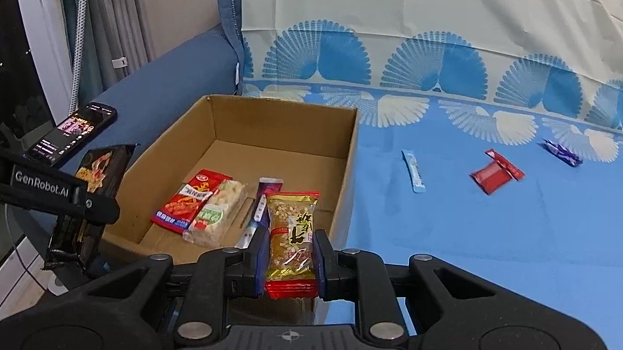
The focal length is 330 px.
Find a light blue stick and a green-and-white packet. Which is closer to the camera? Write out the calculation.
Light blue stick: at (414, 171), depth ≈ 58.1 cm
Green-and-white packet: at (218, 212), depth ≈ 45.0 cm
Compare the depths: 45.0 < 58.1
Closer to the camera: green-and-white packet
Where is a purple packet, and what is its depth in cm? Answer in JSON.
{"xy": [560, 151], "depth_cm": 56.5}
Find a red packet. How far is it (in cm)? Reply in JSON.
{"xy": [495, 173], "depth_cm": 54.9}
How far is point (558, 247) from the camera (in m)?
0.394
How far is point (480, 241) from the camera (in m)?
0.438
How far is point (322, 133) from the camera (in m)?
0.567
